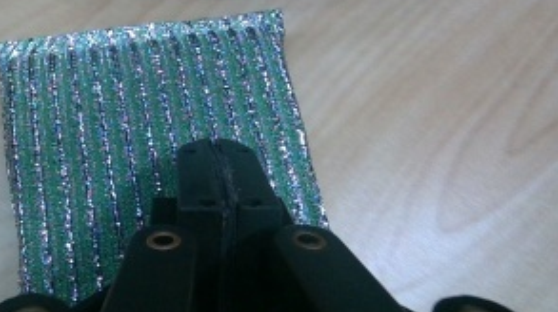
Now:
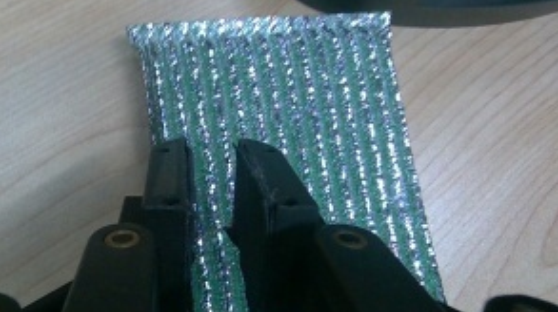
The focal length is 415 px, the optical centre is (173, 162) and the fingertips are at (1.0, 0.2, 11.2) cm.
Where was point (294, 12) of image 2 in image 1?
[136, 0]
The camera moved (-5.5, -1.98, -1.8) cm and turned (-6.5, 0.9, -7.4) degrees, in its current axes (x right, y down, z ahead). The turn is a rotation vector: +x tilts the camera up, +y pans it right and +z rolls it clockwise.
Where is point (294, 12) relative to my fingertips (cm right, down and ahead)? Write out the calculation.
Same point in image 1: (136, 0)
Lens distortion: small
Without the rotation = (136, 0) rotated by (6.5, -0.9, 7.4) degrees = (153, -61)
Shift in x = 153 − 294 = -141 px
Pixels from centre = 153 − 173 = -20 px
Depth = (focal length × move right − pixels from centre × move ahead) ÷ shift = (415 × (-5.5) − (-20) × (-1.8)) ÷ (-141) = (-2282.5 − 36) ÷ (-141) = -2318.5 ÷ (-141) = 16.4 cm
Right of the camera = (x − centre x) × depth ÷ focal length = (294 − 173) × 16.4 ÷ 415 = 4.8 cm
Down from the camera = (y − centre y) × depth ÷ focal length = (12 − 162) × 16.4 ÷ 415 = -5.9 cm
Offset = (right, down, depth) − fingertips = (4.8, -5.9, 16.4) − (1.0, 0.2, 11.2) = (3.8, -6.1, 5.2) cm
Is that point where the fingertips would close? no
